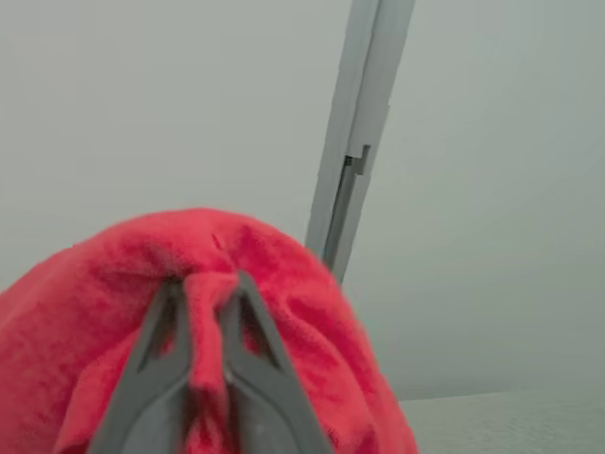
Q: How far away from the viewer does the surface at (92, 209) sit? Roughly is fine.
A: 52 centimetres
Q: Quick one: the surface at (282, 211) or the surface at (46, 194), which is farther out from the camera?
A: the surface at (282, 211)
Q: Depth estimate for the surface at (501, 276), please. Roughly is fine.
A: 79 centimetres
